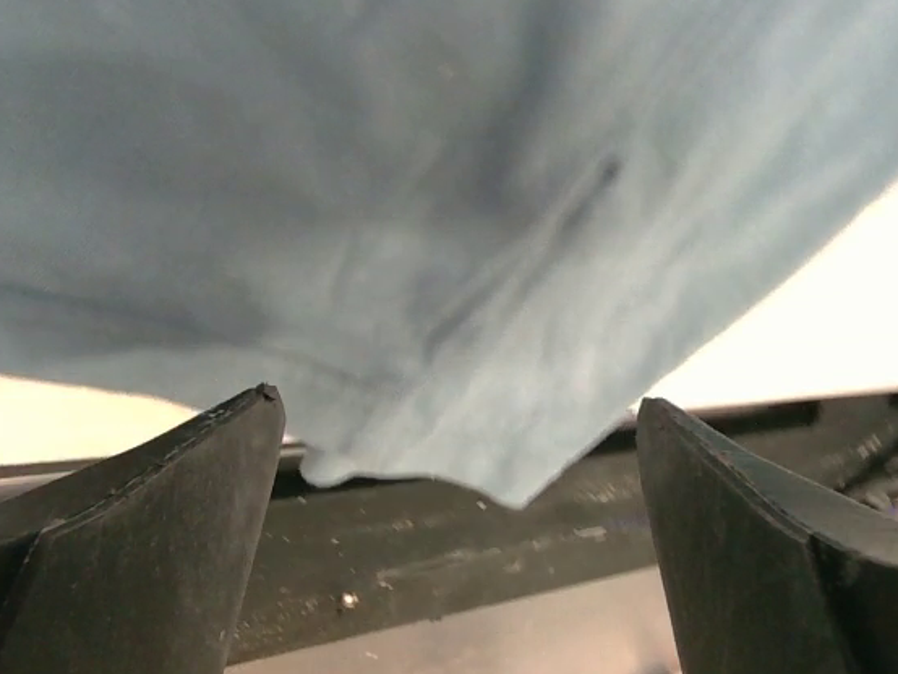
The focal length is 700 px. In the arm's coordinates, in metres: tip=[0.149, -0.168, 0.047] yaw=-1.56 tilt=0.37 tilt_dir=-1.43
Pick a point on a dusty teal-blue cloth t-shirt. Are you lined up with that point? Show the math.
Dusty teal-blue cloth t-shirt: pixel (363, 175)
Where the gripper would land: (397, 274)
Gap right in the picture ~ -0.005 m
Gap up in the picture ~ 0.032 m
Picture right, in the arm's axes = (cos(yaw), sin(yaw)) = (cos(-1.56), sin(-1.56)) = (0.011, -1.000)
Picture up, in the arm's axes = (-sin(yaw), cos(yaw)) = (1.000, 0.011)
Move = gap right * picture right + gap up * picture up = -0.005 * (0.011, -1.000) + 0.032 * (1.000, 0.011) = (0.032, 0.005) m
New position = tip + move = (0.149, -0.168) + (0.032, 0.005) = (0.181, -0.163) m
Length of the move = sqrt(0.032**2 + 0.005**2) = 0.032 m
Lined up (within 0.02 m)? 0.032 >= 0.02, so no
